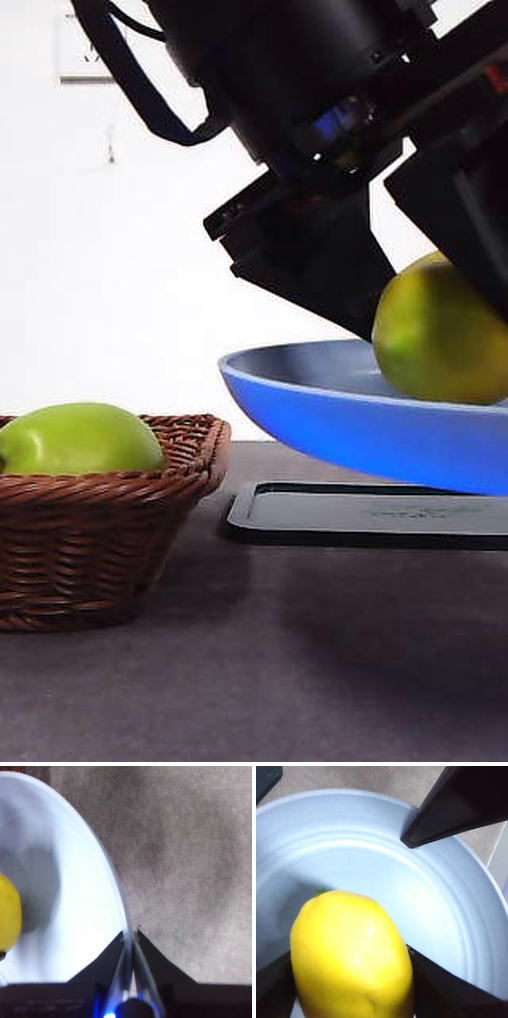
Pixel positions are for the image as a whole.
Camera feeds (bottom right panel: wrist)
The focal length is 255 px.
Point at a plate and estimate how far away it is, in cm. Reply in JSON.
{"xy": [393, 867], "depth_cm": 21.1}
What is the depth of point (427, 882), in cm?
21.0
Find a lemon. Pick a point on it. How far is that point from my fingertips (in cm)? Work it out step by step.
Where the fingertips would meet: pixel (352, 953), depth ≈ 13.3 cm
Lemon: pixel (351, 963), depth ≈ 9.1 cm
Forward = object depth - fingertip depth = 9.1 - 13.3 = -4.2 cm
Right of the fingertips ≈ 0.0 cm
Down from the fingertips ≈ -0.5 cm
Distance = √(forward² + right² + down²) = √((-4.2)² + 0.0² + (-0.5)²) = 4.2 cm
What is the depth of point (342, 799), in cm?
17.9
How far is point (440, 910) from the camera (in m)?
0.209
